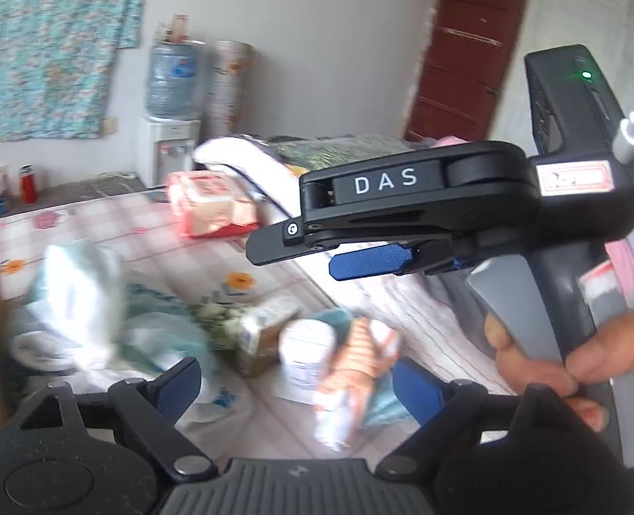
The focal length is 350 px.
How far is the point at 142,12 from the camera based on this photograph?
1.323 metres

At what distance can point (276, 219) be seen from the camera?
1.930ft

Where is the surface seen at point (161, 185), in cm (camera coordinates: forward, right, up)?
(173.0, -81.9, 39.0)

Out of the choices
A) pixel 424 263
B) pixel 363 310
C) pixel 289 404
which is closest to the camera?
pixel 424 263

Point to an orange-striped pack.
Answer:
[355, 364]

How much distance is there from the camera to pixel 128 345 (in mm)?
237

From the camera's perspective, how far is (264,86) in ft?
6.389

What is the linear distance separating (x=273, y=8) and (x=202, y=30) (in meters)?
0.439

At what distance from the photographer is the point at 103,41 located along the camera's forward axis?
1.304 metres

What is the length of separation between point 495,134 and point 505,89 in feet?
1.154

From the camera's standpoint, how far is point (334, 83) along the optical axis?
2.200 meters

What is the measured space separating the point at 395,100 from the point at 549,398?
9.492ft

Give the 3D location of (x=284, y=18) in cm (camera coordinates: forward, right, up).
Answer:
(174.9, -17.2, 142.2)

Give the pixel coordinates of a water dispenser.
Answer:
(171,114)

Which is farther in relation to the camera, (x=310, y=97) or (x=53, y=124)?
(x=310, y=97)

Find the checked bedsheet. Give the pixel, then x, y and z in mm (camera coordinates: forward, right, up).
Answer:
[142, 251], at (481, -258, 12)

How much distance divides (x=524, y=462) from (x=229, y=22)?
2114 millimetres

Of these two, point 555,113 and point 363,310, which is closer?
point 555,113

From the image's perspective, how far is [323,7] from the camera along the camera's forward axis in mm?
1825

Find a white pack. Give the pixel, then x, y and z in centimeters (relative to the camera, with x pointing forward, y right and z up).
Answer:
(307, 349), at (30.4, -0.8, -8.1)

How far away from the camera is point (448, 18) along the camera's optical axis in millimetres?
2186
